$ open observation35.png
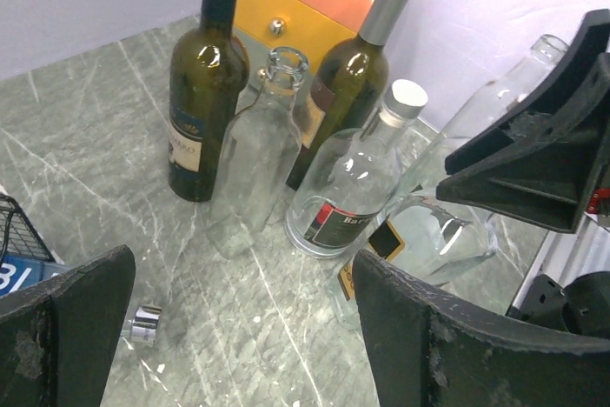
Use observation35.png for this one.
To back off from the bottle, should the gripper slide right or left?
Right.
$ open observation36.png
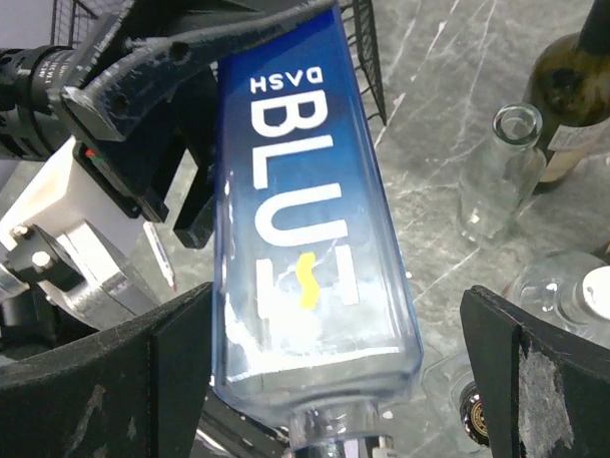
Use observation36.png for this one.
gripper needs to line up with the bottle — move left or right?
Right.
